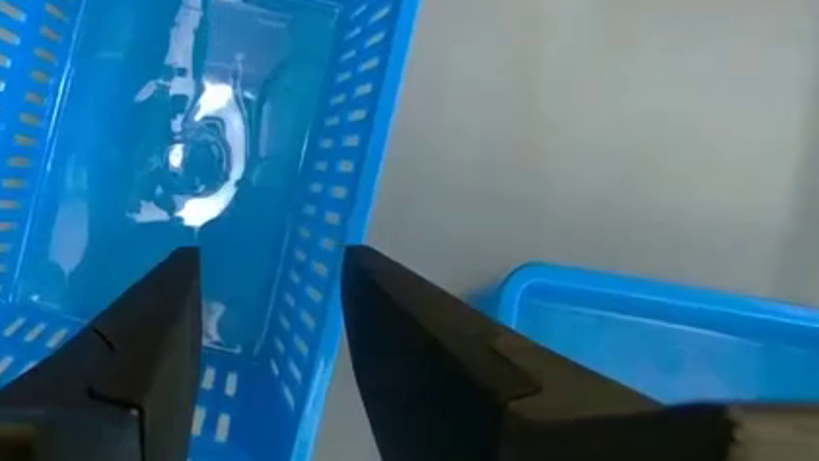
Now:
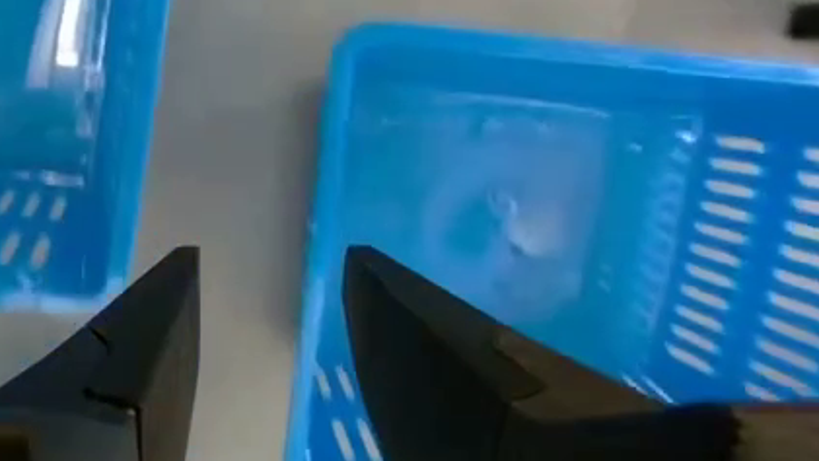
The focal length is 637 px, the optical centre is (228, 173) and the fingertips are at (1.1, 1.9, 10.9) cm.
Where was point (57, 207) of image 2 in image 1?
[230, 381]
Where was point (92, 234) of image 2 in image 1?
[266, 416]
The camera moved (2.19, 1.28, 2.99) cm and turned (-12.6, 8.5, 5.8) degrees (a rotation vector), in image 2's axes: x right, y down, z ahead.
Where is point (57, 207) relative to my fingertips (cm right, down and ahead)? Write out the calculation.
Same point in image 1: (230, 381)
Lens distortion: small
Without the rotation = (230, 381) rotated by (12.6, -8.5, -5.8) degrees = (150, 239)
Parallax in x = 150 - 57 = 93 px
Pixels from centre = 150 - 228 = -78 px
Depth = (focal length * move right - pixels from centre * move ahead) / parallax = (637 * 2.19 - (-78) * 2.99) / 93 = (1395.03 - (-233.22)) / 93 = 1628.25 / 93 = 17.5 cm
Right of the camera = (x - centre x) * depth / focal length = (57 - 228) * 17.5 / 637 = -4.7 cm
Down from the camera = (y - centre y) * depth / focal length = (207 - 173) * 17.5 / 637 = 0.9 cm
From the fingertips = (right, down, depth) - fingertips = (-4.7, 0.9, 17.5) - (1.1, 1.9, 10.9) = (-5.8, -1.0, 6.6) cm
Would closing now pinch that exact spot? no
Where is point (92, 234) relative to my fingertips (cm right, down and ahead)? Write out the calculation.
Same point in image 1: (266, 416)
Lens distortion: small
Without the rotation = (266, 416) rotated by (12.6, -8.5, -5.8) degrees = (188, 266)
Parallax in x = 188 - 92 = 96 px
Pixels from centre = 188 - 228 = -40 px
Depth = (focal length * move right - pixels from centre * move ahead) / parallax = (637 * 2.19 - (-40) * 2.99) / 96 = (1395.03 - (-119.6)) / 96 = 1514.63 / 96 = 15.8 cm
Right of the camera = (x - centre x) * depth / focal length = (92 - 228) * 15.8 / 637 = -3.4 cm
Down from the camera = (y - centre y) * depth / focal length = (234 - 173) * 15.8 / 637 = 1.5 cm
From the fingertips = (right, down, depth) - fingertips = (-3.4, 1.5, 15.8) - (1.1, 1.9, 10.9) = (-4.5, -0.4, 4.9) cm
Would closing now pinch that exact spot? no
